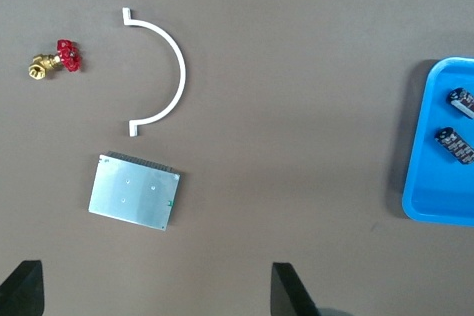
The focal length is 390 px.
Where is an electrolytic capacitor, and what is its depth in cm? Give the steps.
Pixel: (448, 137)
Endpoints: (440, 130), (473, 161)
Apparent span = sqrt((473 - 440)**2 + (161 - 130)**2) = 45 px
Real span ~ 7.3 cm
Depth = focal length * real span / apparent span = 390 * 7.3 / 45 = 63.3 cm
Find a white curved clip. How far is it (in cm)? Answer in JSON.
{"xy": [134, 123], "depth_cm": 61.5}
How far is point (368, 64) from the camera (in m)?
0.61
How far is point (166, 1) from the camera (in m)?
0.60
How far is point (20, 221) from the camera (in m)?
0.68
